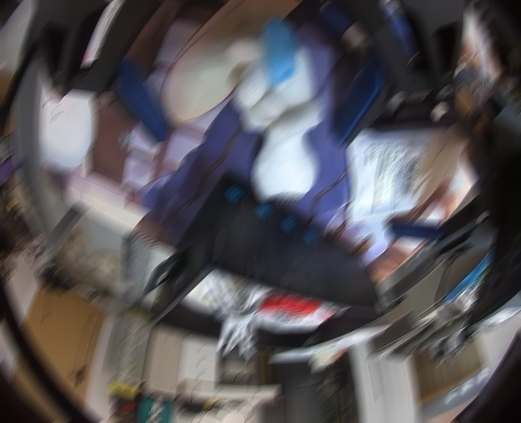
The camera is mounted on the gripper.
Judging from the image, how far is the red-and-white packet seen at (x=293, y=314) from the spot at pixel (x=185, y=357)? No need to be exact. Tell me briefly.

Around 183 centimeters.

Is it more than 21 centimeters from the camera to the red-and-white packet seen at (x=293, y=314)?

No

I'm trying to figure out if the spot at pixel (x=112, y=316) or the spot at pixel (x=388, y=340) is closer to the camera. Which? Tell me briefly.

The spot at pixel (x=388, y=340) is closer to the camera.

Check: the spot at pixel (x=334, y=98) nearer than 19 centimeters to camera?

Yes

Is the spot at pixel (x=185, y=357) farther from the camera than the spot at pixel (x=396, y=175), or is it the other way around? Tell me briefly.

I think the spot at pixel (x=185, y=357).

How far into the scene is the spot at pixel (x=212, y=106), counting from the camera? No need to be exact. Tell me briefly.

10 centimeters from the camera.

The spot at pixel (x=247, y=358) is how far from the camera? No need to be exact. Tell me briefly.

Around 157 centimeters.

